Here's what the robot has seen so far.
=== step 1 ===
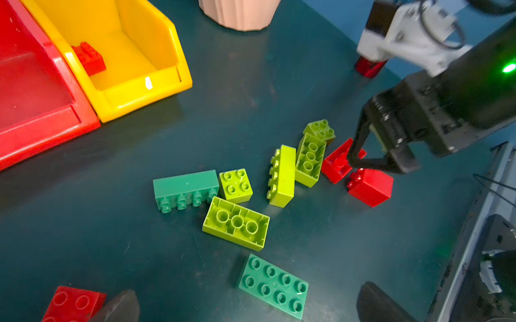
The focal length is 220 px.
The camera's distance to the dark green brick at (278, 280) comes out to 206 mm.
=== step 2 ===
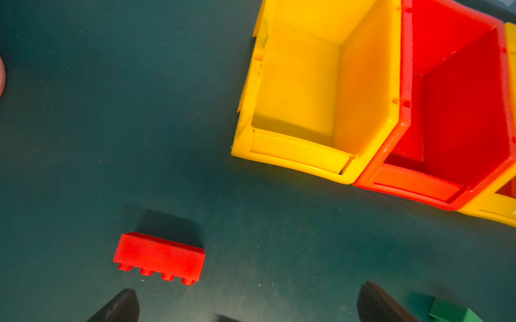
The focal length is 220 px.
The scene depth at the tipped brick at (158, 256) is 164 mm.
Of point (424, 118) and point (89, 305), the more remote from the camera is point (424, 118).
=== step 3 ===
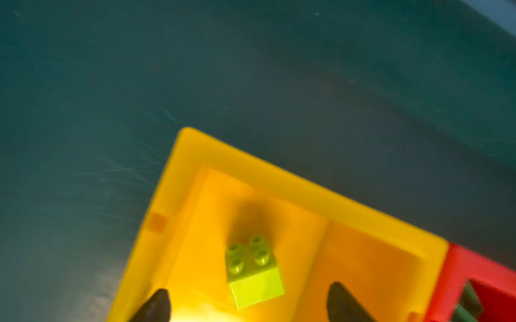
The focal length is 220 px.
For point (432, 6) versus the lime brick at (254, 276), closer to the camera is the lime brick at (254, 276).
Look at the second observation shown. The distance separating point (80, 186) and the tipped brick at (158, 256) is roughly 93 mm.
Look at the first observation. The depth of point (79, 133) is 207 mm.
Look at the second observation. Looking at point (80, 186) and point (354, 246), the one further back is point (354, 246).
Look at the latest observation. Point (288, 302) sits 172 mm from the camera.
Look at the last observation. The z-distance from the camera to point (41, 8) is 139 mm.
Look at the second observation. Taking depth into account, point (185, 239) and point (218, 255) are 33 mm apart.
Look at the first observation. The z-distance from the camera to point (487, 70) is 162 mm.
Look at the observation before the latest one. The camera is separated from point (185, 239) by 195 mm.
